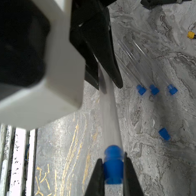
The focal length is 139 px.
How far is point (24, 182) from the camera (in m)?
0.256
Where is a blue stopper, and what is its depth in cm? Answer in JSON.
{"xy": [113, 171], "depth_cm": 8.2}
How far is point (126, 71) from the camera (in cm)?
33.5
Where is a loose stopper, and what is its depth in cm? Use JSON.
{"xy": [164, 134], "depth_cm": 27.5}
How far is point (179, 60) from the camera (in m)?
0.350
